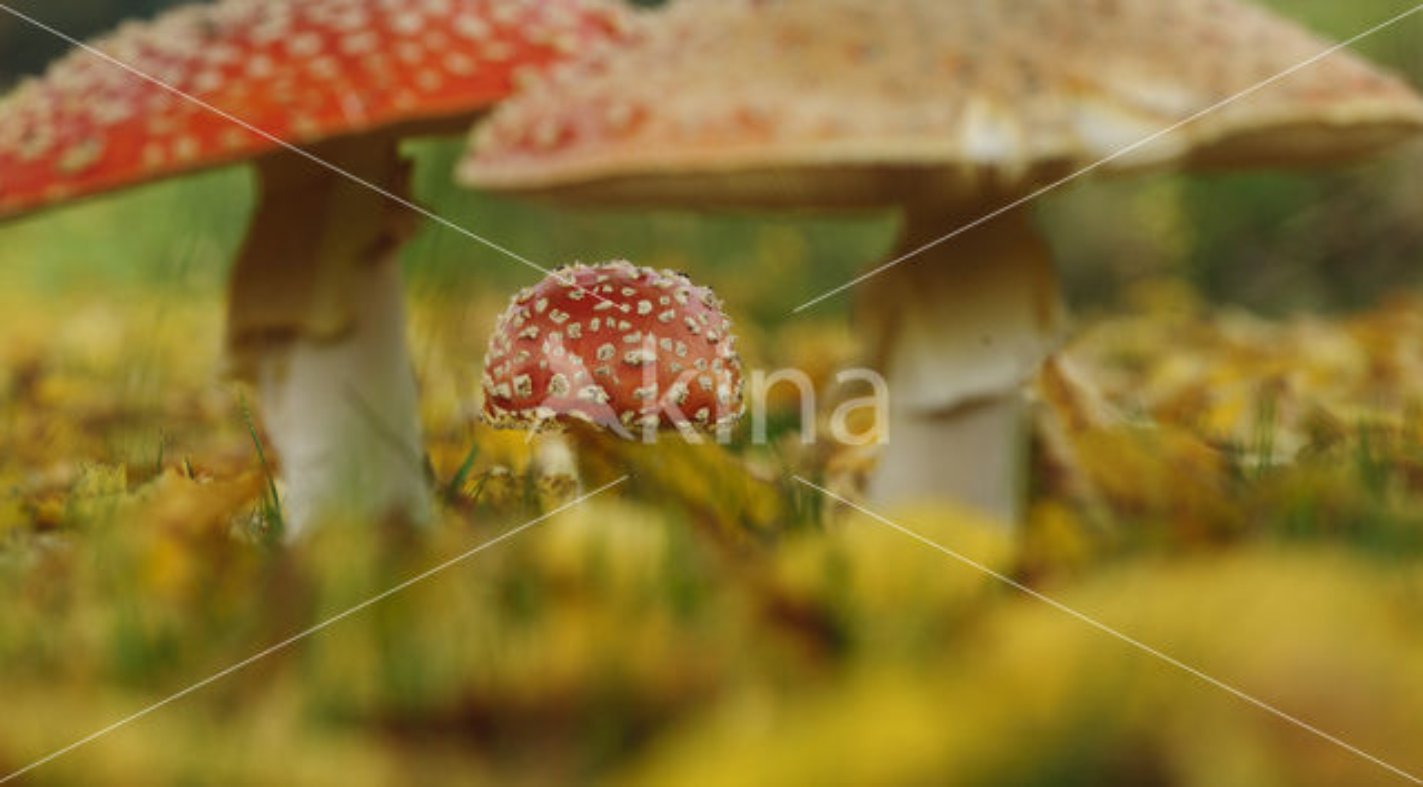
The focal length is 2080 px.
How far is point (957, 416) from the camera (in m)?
0.481
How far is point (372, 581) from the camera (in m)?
0.348
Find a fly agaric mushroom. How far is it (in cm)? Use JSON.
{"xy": [612, 359], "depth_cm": 45.4}
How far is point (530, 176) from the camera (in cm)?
40.8
